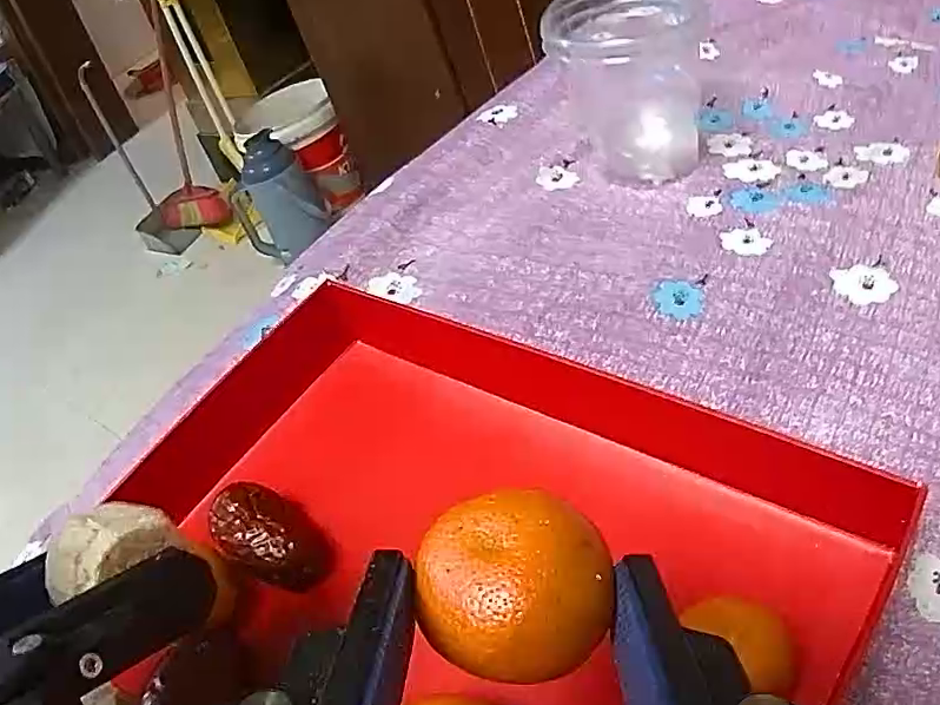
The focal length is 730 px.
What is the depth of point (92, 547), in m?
0.138
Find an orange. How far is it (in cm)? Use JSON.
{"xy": [514, 585], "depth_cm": 10.6}
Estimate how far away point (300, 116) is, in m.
1.704
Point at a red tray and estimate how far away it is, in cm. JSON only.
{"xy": [765, 479], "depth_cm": 19.6}
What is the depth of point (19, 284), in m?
2.375
